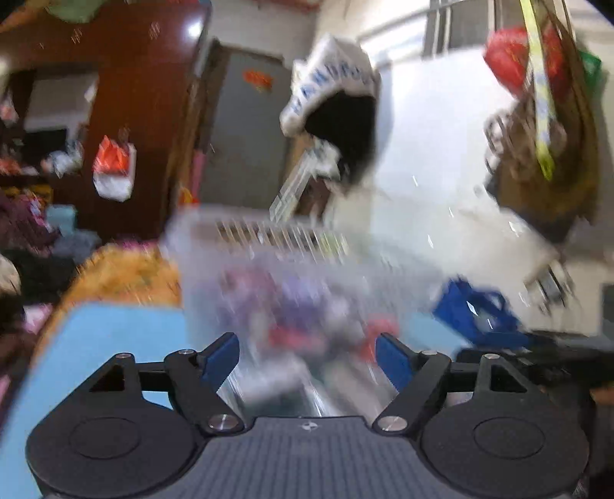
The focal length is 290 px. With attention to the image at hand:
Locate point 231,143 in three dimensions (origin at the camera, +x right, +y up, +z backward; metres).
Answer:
(-0.693, 1.201, -2.394)

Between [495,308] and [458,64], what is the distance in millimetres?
942

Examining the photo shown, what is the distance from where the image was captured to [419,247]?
1.03m

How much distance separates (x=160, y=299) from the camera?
0.80 m

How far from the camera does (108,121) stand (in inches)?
64.09

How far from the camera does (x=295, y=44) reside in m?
2.28

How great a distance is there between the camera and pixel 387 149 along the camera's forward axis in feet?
4.00

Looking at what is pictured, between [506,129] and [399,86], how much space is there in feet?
2.83

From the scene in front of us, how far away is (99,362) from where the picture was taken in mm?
216

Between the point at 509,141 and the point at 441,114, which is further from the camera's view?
the point at 441,114

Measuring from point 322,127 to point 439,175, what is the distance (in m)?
0.59

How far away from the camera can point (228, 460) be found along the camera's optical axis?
0.05m

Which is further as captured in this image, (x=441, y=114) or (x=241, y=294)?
(x=441, y=114)

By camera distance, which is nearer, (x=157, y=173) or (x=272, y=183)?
(x=157, y=173)

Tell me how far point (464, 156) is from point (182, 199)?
7.214 feet

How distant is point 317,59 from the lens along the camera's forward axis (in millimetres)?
1050

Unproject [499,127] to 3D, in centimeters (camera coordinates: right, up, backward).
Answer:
(47.4, 35.9, -51.7)

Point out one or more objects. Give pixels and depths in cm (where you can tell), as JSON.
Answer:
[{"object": "grey door", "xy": [246, 138], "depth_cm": 242.1}, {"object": "light blue table", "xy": [108, 338], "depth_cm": 25.2}, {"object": "dark red wardrobe", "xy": [127, 115], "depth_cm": 167.8}, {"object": "blue bag", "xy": [476, 311], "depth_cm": 70.2}, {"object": "clear plastic basket", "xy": [269, 253]}]
